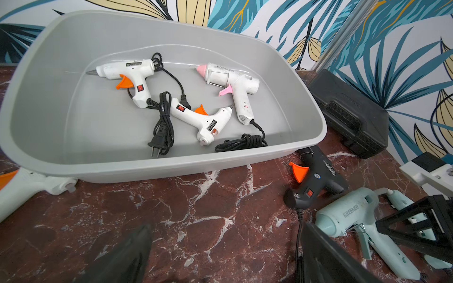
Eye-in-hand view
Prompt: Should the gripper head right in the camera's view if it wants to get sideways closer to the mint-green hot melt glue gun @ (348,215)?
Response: yes

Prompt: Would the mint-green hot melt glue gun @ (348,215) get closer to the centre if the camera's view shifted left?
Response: no

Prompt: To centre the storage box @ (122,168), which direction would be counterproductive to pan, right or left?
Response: right

